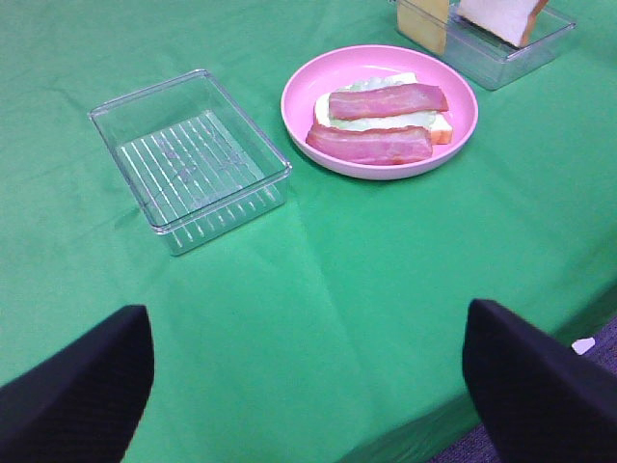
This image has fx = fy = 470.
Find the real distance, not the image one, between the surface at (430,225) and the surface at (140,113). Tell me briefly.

approx 32.6 centimetres

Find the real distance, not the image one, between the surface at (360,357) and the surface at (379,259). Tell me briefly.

approx 9.1 centimetres

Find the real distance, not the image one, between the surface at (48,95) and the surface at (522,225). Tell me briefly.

approx 55.4 centimetres

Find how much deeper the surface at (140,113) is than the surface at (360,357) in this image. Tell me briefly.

About 15.0 centimetres.

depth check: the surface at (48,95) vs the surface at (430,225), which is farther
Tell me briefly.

Looks like the surface at (48,95).

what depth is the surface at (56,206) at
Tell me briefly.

47.0 centimetres from the camera.

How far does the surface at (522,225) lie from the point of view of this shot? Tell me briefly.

Depth: 44.3 centimetres.

